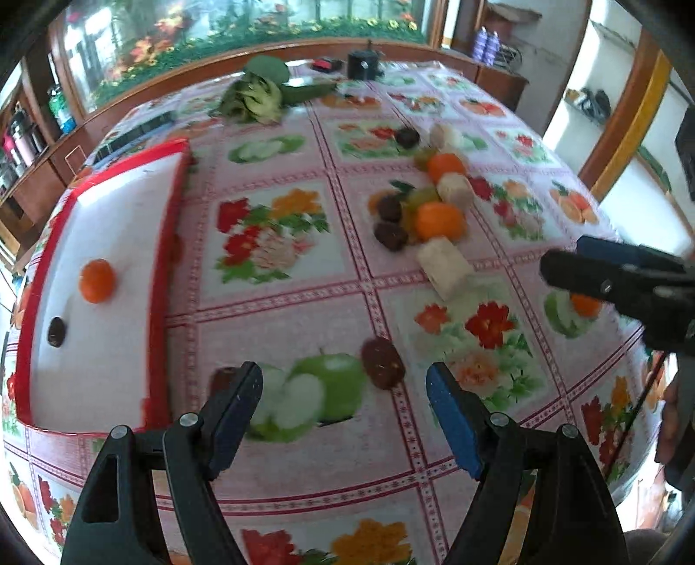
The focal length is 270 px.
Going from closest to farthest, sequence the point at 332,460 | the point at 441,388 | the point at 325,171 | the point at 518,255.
the point at 441,388, the point at 332,460, the point at 518,255, the point at 325,171

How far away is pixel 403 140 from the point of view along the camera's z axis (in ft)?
0.82

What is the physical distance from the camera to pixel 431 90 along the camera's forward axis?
372 millimetres

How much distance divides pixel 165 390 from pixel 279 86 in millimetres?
433

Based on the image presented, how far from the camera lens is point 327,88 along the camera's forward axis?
1.048 feet

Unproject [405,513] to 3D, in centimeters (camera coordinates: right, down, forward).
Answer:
(3.3, 11.9, 10.6)

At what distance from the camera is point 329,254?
0.613ft

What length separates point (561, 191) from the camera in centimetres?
24.8

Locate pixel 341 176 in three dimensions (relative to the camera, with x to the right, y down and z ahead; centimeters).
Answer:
(-0.3, -10.8, 22.9)

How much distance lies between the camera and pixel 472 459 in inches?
2.43

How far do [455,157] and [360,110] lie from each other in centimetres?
17.9

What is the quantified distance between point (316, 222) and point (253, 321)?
9.0cm

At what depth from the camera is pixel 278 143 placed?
0.838 ft

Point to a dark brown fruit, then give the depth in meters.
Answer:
[383,363], 0.138 meters

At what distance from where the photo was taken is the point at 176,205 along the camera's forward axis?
0.19m

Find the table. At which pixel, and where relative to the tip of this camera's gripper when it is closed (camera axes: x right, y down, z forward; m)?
(278, 478), offset (-0.035, 0.065, -0.014)

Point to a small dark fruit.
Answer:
(57,331)

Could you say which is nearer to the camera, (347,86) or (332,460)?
(332,460)

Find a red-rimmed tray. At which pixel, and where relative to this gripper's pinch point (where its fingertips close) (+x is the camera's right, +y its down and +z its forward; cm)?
(163,261), offset (-12.7, -5.8, 2.5)

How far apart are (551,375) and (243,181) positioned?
1.007 feet

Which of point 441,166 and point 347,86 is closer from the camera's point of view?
point 441,166
